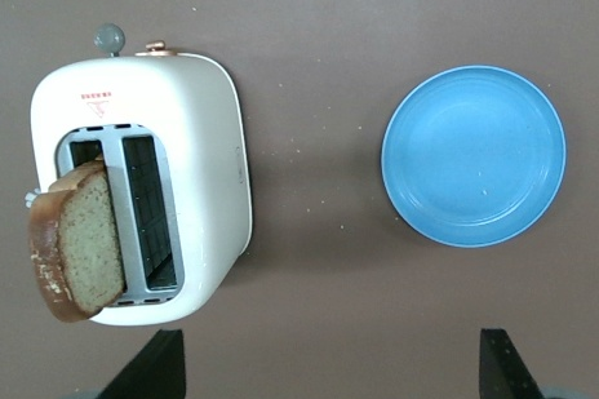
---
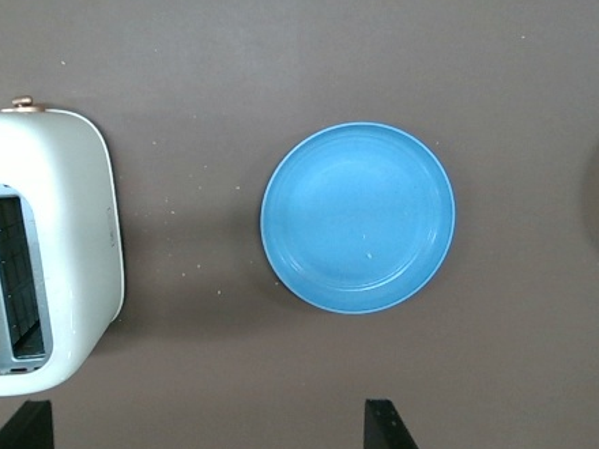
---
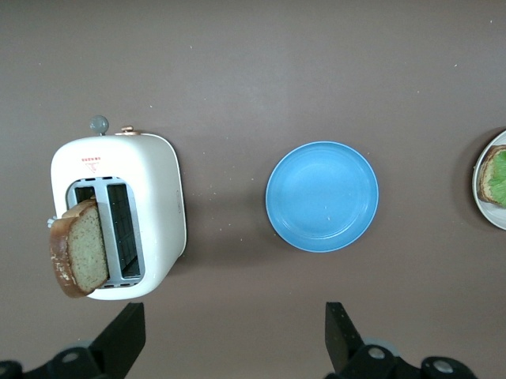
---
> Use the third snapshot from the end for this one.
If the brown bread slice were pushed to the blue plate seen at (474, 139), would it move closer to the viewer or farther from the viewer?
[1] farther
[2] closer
1
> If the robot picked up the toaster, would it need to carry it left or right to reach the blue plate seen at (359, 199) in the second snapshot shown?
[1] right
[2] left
1
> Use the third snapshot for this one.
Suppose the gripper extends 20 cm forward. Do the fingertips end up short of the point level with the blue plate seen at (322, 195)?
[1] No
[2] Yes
2
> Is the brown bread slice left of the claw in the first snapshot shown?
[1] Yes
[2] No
1
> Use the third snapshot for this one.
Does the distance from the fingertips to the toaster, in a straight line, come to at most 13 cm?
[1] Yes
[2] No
2
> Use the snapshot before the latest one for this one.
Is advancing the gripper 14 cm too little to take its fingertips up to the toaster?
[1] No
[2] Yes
2
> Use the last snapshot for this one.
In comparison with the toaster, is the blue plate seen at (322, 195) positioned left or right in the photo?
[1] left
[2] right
2
